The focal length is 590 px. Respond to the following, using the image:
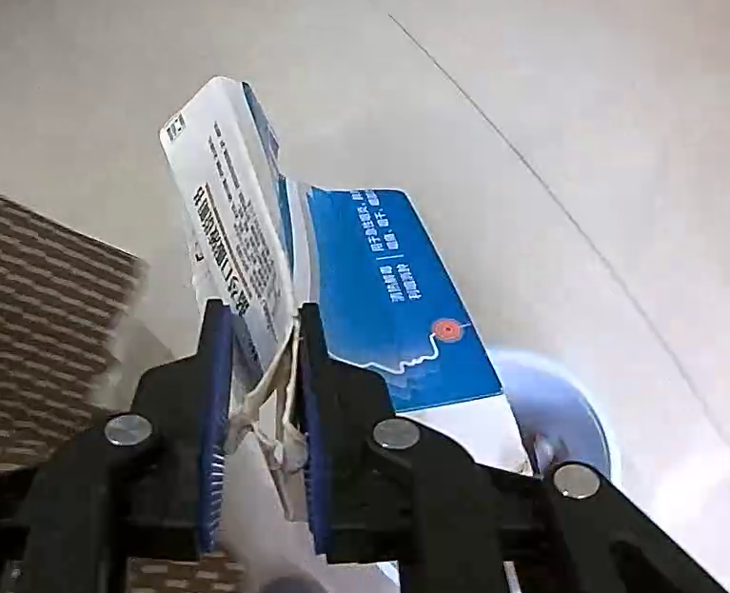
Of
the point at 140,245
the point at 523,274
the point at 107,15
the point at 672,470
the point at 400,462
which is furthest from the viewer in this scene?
the point at 107,15

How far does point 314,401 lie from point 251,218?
5.7cm

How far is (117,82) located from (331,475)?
155.3 cm

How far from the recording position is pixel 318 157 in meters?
1.119

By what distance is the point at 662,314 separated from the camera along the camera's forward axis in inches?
33.57

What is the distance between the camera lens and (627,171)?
0.960 meters

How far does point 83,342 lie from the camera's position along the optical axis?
0.318 meters

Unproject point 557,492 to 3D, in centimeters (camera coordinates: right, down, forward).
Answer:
(2.7, 2.7, 7.5)

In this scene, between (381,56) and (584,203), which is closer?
(584,203)

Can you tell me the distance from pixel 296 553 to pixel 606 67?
1.040 metres

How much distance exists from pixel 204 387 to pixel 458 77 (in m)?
1.147

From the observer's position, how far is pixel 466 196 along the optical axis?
1.014 m

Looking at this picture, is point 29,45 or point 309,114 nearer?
point 309,114

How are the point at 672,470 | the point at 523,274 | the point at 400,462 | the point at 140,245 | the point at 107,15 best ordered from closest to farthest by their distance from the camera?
1. the point at 400,462
2. the point at 672,470
3. the point at 523,274
4. the point at 140,245
5. the point at 107,15

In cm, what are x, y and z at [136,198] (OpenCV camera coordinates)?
(-48.6, -20.2, 117.7)

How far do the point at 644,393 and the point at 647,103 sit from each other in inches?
21.73

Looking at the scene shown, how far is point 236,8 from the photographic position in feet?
4.556

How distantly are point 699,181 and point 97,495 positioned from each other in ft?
3.563

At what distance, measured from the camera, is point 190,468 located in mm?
77

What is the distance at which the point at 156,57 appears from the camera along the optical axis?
1.371 m

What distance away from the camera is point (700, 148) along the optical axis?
37.08 inches

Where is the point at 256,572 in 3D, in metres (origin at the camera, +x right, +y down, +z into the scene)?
(-0.143, 0.425, 0.814)

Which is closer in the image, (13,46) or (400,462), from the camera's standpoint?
(400,462)
